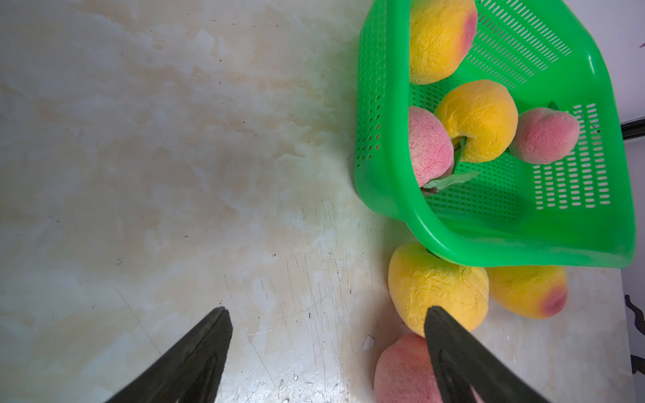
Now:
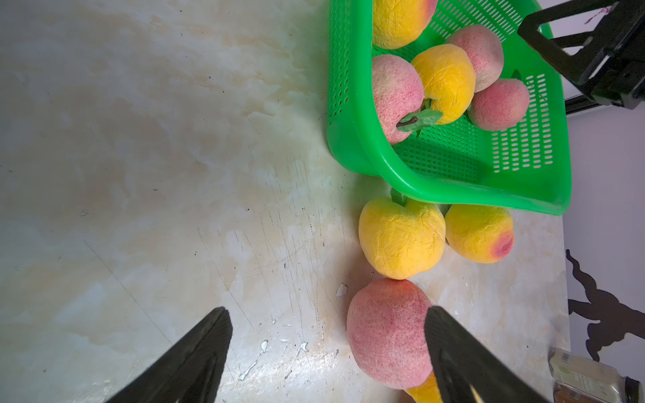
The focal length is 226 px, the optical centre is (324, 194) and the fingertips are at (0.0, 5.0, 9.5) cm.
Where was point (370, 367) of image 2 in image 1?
out of view
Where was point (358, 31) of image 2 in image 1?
[398, 86]
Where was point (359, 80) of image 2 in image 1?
[394, 137]
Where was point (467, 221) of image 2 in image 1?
[511, 270]
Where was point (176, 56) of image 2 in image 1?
[214, 103]
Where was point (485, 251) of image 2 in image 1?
[532, 305]
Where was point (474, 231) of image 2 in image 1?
[519, 282]
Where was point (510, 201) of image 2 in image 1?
[561, 257]
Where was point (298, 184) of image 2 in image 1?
[326, 227]
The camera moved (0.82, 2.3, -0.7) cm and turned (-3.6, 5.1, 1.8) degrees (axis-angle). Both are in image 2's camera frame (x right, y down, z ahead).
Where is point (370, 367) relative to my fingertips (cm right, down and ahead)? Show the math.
In image 1: out of view, so can't triangulate
Depth ≈ 17.4 cm
Right of the camera ≈ 3.5 cm
Down from the camera ≈ 12.5 cm
From the fingertips = (right, down, depth) - fingertips = (3.5, 12.5, 17.4) - (0.0, 5.0, 9.5) = (3.5, 7.5, 7.9) cm
Would closing now pinch that exact spot? no
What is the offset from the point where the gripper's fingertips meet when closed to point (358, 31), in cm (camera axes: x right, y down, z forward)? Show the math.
In image 1: (398, 86)
Lens distortion: small, but non-square pixels can throw off triangulation
Depth ≈ 12.8 cm
Right of the camera ≈ 1.9 cm
Down from the camera ≈ -8.6 cm
From the fingertips = (right, down, depth) - fingertips = (1.9, -8.6, 12.8) - (0.0, 5.0, 9.5) = (1.9, -13.6, 3.3) cm
Would closing now pinch that exact spot? no
